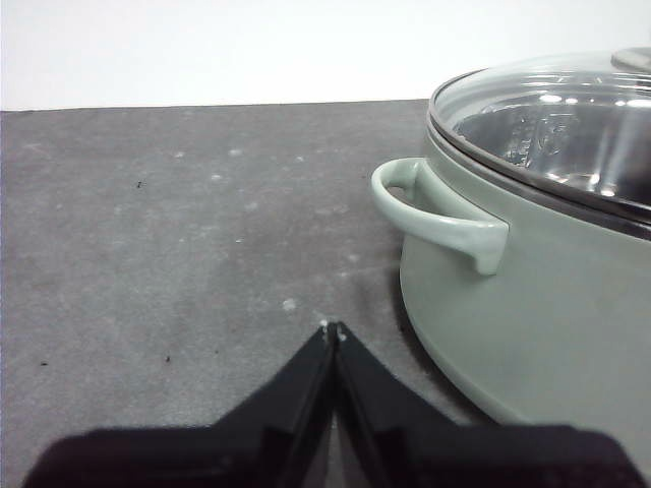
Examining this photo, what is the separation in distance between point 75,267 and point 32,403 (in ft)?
0.429

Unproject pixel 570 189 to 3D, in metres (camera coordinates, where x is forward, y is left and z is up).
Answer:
(0.162, -0.083, 0.019)

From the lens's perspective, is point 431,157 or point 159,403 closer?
point 431,157

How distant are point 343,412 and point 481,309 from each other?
0.124m

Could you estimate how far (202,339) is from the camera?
0.300 metres

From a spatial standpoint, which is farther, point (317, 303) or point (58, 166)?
point (58, 166)

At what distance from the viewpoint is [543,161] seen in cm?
33.2

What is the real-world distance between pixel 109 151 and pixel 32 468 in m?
0.425

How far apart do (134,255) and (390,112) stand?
459 millimetres

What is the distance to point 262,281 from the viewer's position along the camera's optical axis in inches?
13.85

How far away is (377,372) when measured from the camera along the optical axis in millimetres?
98

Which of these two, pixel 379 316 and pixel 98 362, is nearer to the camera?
pixel 98 362

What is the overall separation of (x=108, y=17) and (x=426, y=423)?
74.5cm

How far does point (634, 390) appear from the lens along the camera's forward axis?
0.560 ft

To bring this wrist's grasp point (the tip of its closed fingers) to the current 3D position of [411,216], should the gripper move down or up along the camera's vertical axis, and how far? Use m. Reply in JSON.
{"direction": "up", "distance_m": 0.038}

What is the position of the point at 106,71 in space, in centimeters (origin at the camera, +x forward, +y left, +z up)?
(68.7, 33.5, 25.6)

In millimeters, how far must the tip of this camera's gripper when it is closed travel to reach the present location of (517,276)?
94

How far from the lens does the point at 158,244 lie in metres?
0.392

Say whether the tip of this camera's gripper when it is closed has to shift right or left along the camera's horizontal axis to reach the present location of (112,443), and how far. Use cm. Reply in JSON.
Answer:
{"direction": "left", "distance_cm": 2.6}

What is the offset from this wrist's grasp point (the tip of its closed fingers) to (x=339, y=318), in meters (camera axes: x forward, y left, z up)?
(0.184, -0.004, -0.024)

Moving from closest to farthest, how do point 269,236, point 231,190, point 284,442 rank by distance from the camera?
point 284,442 → point 269,236 → point 231,190

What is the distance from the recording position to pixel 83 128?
633 mm

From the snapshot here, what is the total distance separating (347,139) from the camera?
1.982 feet

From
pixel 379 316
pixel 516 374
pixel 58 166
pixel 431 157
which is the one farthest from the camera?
pixel 58 166

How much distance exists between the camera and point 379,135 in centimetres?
61.9

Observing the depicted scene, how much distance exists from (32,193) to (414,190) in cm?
41.7

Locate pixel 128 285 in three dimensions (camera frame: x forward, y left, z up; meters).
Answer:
(0.344, 0.152, -0.030)
